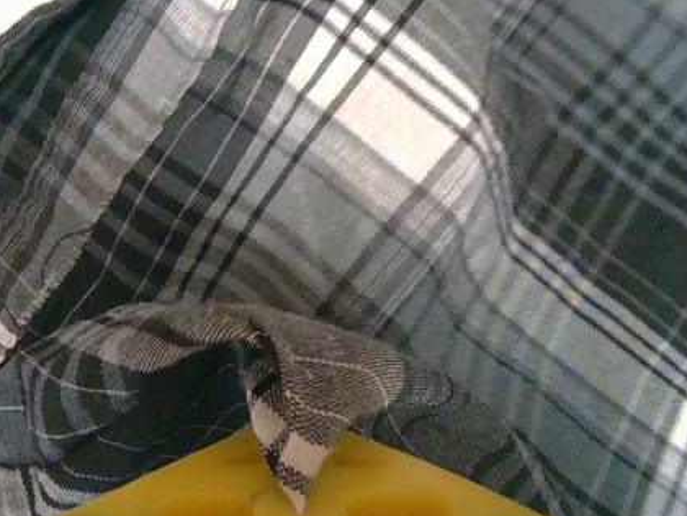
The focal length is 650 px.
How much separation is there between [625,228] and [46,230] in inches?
6.92

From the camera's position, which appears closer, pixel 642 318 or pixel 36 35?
pixel 36 35

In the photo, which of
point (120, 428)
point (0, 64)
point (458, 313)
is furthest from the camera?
point (458, 313)

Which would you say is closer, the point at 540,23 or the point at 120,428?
the point at 120,428

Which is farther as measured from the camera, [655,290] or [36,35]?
[655,290]

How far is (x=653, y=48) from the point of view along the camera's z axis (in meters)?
0.221

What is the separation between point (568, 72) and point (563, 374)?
0.096 meters

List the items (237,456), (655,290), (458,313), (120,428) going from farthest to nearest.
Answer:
(655,290) > (458,313) > (120,428) > (237,456)

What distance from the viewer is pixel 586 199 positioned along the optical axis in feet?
0.699

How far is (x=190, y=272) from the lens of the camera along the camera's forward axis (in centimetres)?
16.7

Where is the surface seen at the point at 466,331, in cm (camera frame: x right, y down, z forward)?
(3.7, 2.2, 20.1)

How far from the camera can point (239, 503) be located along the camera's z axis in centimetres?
7.1

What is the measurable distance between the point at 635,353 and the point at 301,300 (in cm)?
11.5

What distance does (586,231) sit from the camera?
213 mm

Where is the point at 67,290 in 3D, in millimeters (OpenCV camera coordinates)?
(-68, 8, 154)

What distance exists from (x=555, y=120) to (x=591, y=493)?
118mm

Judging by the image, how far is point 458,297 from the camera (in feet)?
0.656

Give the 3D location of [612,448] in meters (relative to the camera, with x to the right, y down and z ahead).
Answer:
(0.084, 0.060, 0.216)

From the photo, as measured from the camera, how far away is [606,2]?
21.6cm

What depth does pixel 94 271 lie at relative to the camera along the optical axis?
0.157 metres

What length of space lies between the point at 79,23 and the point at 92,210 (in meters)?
0.050

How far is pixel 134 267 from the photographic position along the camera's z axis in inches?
6.35
